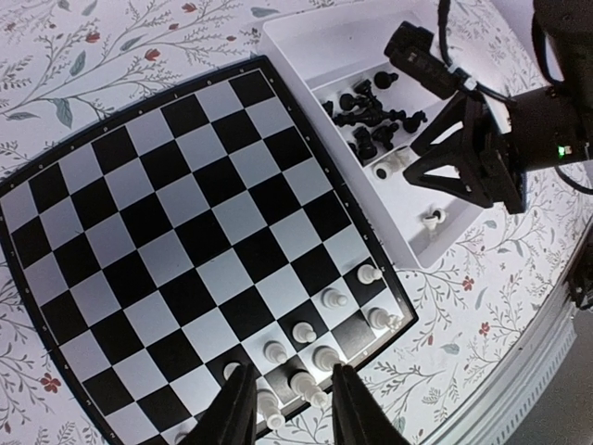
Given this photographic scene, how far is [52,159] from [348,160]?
0.244m

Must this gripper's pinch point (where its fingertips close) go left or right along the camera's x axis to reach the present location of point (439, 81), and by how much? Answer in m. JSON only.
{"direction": "right", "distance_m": 0.089}

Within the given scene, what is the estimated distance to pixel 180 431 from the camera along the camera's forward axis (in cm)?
19.0

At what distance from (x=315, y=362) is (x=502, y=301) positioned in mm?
255

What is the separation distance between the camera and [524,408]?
1.003 feet

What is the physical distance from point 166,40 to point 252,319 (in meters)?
0.268

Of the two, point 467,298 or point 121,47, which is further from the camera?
point 467,298

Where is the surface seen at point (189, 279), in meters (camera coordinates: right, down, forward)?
(-0.075, 0.044, 0.215)

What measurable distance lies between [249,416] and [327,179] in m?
0.204

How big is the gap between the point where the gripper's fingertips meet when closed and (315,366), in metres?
0.150

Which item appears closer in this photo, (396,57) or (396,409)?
(396,57)

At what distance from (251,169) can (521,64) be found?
1.848ft

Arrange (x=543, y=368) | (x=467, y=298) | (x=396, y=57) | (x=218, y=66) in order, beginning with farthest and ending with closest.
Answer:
(x=543, y=368)
(x=467, y=298)
(x=218, y=66)
(x=396, y=57)

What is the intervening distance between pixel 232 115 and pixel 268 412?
0.230m

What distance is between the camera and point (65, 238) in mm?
193

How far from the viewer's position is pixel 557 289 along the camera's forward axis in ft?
1.178

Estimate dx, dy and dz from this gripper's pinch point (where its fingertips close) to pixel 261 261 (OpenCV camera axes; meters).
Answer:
(-0.024, -0.019, 0.138)

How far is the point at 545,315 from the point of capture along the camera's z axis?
341mm

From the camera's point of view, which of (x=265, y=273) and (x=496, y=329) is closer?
(x=265, y=273)

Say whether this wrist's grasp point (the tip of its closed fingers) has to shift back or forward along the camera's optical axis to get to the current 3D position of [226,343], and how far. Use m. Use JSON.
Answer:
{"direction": "forward", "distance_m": 0.120}

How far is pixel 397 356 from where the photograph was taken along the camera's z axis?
0.877 ft

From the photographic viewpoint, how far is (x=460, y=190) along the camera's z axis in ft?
0.748

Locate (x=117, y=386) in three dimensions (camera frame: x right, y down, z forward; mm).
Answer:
(-130, 123, 185)

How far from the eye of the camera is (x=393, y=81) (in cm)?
31.6

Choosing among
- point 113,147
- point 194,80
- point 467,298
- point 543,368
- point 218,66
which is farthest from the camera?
point 543,368

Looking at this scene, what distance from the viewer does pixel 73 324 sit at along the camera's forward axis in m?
0.184

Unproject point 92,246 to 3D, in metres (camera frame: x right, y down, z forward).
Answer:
(-0.148, 0.021, 0.198)
